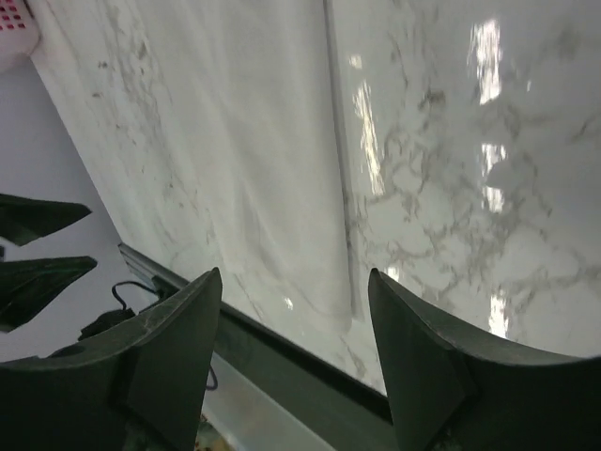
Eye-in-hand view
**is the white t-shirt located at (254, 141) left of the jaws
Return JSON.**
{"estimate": true}

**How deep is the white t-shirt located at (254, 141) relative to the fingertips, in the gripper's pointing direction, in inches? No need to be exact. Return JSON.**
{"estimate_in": 5}

